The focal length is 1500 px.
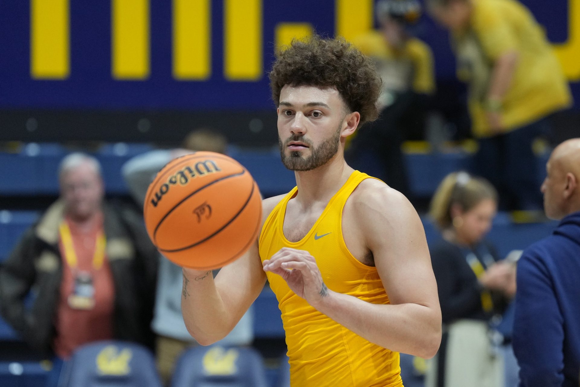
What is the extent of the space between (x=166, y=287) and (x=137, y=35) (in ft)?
15.6

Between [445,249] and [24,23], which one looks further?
[24,23]

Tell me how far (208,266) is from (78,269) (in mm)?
5779

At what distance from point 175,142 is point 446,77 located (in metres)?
2.89

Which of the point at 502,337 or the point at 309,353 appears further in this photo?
the point at 502,337

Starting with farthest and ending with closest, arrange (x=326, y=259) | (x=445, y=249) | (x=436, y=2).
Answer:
(x=436, y=2) > (x=445, y=249) > (x=326, y=259)

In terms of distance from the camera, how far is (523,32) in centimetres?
1270

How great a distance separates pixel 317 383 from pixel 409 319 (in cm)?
64

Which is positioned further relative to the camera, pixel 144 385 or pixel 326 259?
pixel 144 385

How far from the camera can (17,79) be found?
564 inches

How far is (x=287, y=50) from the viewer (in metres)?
5.65

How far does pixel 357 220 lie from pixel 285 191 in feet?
29.5

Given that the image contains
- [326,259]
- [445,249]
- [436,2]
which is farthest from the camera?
[436,2]

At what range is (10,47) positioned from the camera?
1426cm

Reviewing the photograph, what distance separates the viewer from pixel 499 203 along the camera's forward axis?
13.8 meters

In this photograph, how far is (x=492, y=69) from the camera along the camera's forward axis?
41.4 feet

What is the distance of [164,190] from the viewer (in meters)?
4.96

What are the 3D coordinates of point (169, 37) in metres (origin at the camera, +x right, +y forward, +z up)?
(-1.17, 14.59, 1.51)

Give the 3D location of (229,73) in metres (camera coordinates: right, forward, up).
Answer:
(-0.60, 14.81, 1.18)

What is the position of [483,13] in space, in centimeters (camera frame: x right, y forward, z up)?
(158, 1227, 147)

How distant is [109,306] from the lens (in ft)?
34.3

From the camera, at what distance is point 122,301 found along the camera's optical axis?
1038cm

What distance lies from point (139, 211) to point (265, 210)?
25.4 ft
